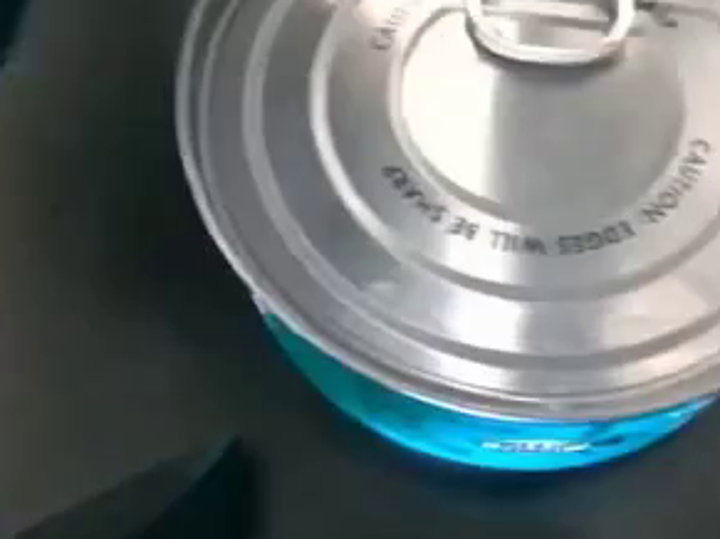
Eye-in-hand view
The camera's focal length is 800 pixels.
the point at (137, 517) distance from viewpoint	8.1 cm
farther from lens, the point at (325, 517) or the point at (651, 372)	The point at (325, 517)
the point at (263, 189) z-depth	8.5 cm
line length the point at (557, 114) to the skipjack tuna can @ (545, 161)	0.6 cm
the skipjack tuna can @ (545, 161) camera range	8.2 cm
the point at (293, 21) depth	9.1 cm
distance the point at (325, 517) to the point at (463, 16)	6.2 cm
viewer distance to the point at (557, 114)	8.4 cm
